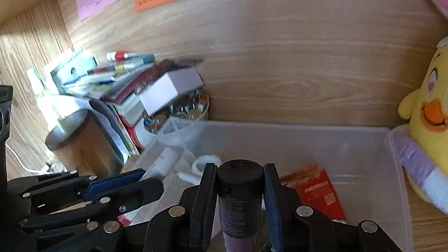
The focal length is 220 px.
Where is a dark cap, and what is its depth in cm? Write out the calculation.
Position in the image: (241, 174)
Endpoints: (217, 179), (264, 179)
Span in pixels = 264 - 217 = 47 px
True span ~ 2.4 cm
Depth = focal length * true span / span in pixels = 220 * 2.4 / 47 = 11.2 cm
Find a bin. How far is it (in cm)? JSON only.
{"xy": [398, 186], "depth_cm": 12.9}
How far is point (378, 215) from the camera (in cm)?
16.4
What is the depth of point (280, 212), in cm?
7.8
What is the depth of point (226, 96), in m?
0.34
